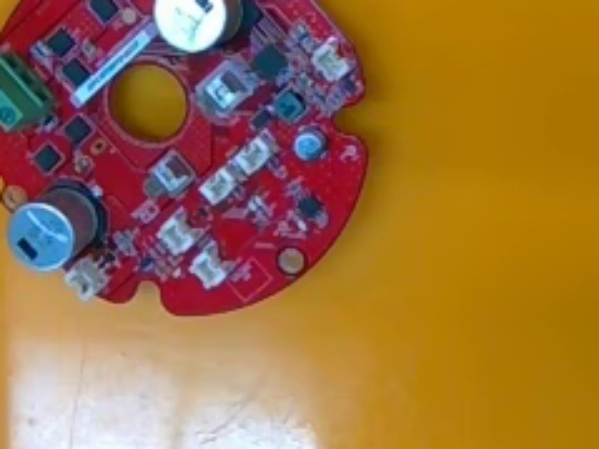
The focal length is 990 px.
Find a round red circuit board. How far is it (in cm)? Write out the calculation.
Location: (236, 199)
Endpoints: (89, 194), (316, 8)
Span in the image = √((316 − 89)² + (194 − 8)²) = 293 px
Real span ≈ 7.2 cm
Distance = focal length × real span / span in the image = 990 × 7.2 / 293 = 24.3 cm
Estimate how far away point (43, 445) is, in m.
0.28
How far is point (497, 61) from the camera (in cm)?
23.8
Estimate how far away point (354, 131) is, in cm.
24.3
